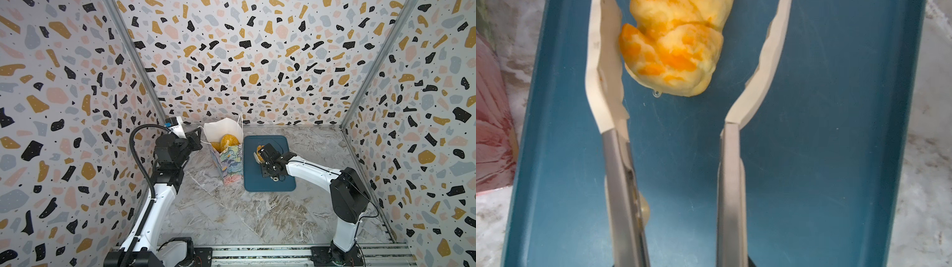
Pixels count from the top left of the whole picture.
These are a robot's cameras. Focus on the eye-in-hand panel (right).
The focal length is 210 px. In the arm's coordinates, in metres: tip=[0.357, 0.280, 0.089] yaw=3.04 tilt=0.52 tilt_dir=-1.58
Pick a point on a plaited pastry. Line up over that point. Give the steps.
Plaited pastry: at (677, 27)
Going straight down, the gripper lands at: (685, 219)
Gap right in the picture: about -0.002 m
Gap up in the picture: about 0.110 m
Picture right, in the arm's axes = (cos(yaw), sin(yaw)) = (cos(3.04), sin(3.04)) = (-0.995, 0.101)
Picture up, in the arm's axes = (-sin(yaw), cos(yaw)) = (-0.101, -0.995)
Move = gap right * picture right + gap up * picture up = -0.002 * (-0.995, 0.101) + 0.110 * (-0.101, -0.995) = (-0.009, -0.110) m
Goal = tip + move = (0.357, 0.280) + (-0.009, -0.110) = (0.348, 0.170) m
Length of the move = sqrt((-0.009)^2 + (-0.110)^2) = 0.110 m
Lined up before moving (within 0.02 m)? 0.110 >= 0.02, so no
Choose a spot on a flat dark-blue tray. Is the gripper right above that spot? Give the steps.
Flat dark-blue tray: at (827, 151)
Going straight down, the gripper lands at: (685, 219)
Gap right in the picture: about 0.108 m
Gap up in the picture: about 0.048 m
Picture right, in the arm's axes = (cos(yaw), sin(yaw)) = (cos(3.04), sin(3.04)) = (-0.995, 0.101)
Picture up, in the arm's axes = (-sin(yaw), cos(yaw)) = (-0.101, -0.995)
Move = gap right * picture right + gap up * picture up = 0.108 * (-0.995, 0.101) + 0.048 * (-0.101, -0.995) = (-0.112, -0.037) m
Goal = tip + move = (0.357, 0.280) + (-0.112, -0.037) = (0.245, 0.243) m
Length of the move = sqrt((-0.112)^2 + (-0.037)^2) = 0.118 m
Lined up (within 0.02 m)? 0.118 >= 0.02, so no
